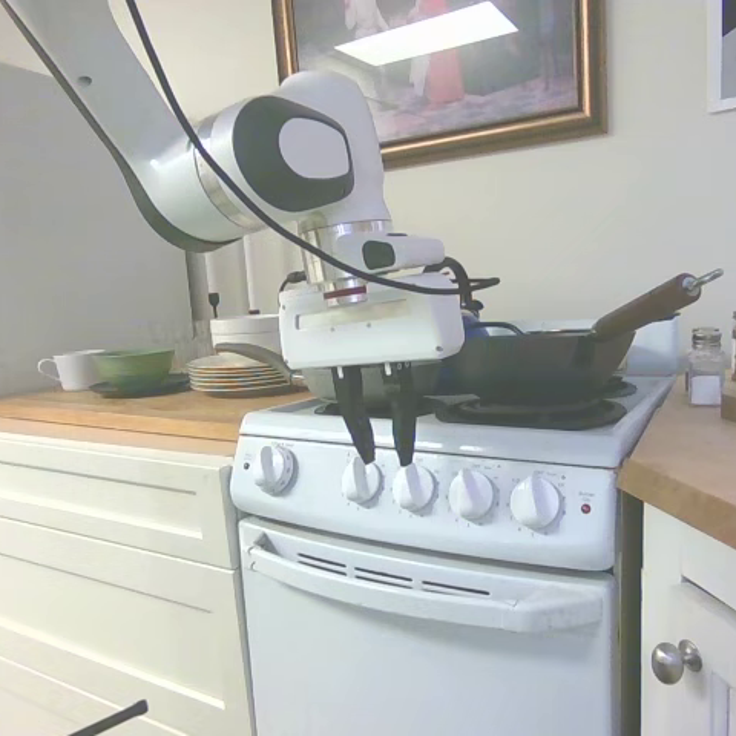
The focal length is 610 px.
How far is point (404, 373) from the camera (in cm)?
54.7
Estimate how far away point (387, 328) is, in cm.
53.6
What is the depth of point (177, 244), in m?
0.524
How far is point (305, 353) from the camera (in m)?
0.599
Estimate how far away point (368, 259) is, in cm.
51.2
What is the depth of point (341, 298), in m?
0.542
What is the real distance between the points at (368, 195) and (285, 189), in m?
0.101
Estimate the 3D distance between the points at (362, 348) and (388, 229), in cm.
11.0
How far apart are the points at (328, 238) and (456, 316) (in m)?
0.128
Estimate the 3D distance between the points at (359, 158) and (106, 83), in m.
0.196
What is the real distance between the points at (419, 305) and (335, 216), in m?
0.105
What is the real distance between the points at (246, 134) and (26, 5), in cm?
15.9
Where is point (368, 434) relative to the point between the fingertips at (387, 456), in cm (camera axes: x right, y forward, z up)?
-1.9, 1.3, 1.9
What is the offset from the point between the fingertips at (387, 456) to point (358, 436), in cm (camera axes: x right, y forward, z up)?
-2.8, 0.1, 1.9
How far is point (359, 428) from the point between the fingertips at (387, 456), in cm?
3.8
